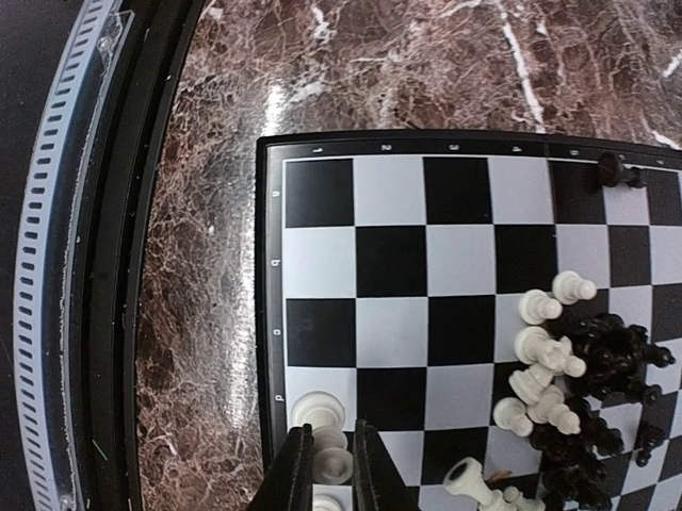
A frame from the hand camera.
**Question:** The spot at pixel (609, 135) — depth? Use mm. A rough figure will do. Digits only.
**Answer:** 161

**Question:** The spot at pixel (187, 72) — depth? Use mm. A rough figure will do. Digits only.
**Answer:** 192

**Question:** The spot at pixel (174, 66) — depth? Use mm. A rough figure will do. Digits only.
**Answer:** 193

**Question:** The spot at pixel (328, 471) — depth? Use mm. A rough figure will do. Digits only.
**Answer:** 75

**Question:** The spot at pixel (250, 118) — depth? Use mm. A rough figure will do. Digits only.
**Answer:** 185

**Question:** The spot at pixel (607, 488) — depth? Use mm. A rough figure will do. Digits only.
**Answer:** 136

